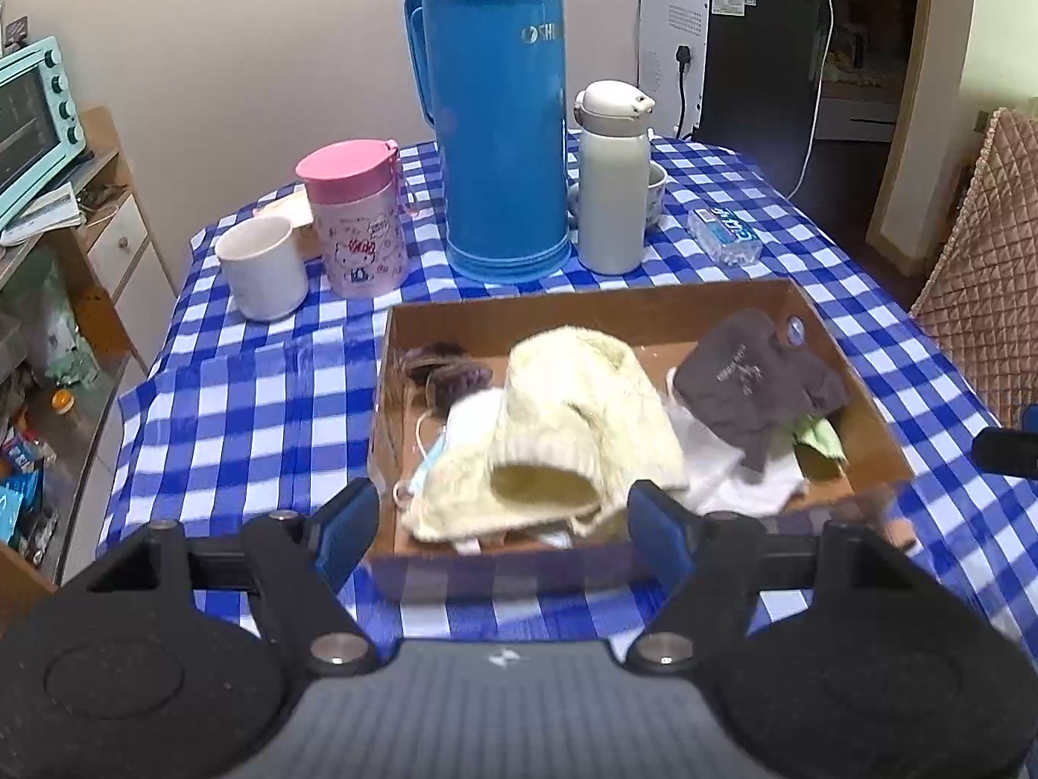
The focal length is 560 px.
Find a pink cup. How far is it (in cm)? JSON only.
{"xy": [351, 178], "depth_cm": 45.5}
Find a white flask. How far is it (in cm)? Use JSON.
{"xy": [612, 111], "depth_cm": 43.8}
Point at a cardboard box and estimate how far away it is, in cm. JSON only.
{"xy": [661, 323], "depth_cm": 44.6}
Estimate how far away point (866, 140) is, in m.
2.799
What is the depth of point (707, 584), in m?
0.074
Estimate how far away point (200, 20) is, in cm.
87.1
